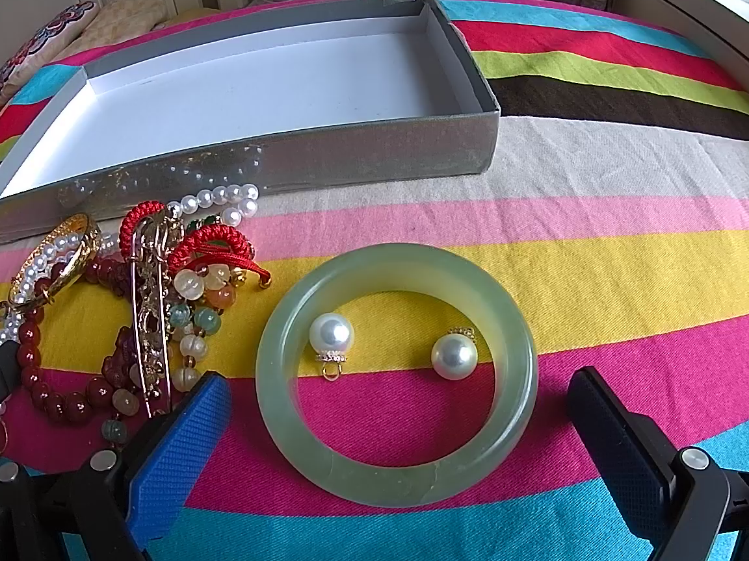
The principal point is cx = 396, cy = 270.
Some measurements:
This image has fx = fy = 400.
Q: Assuming the axes x right, y down, z forward, what is the location of the pearl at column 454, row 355 in mm relative to the camera?
A: (15, 26, 109)
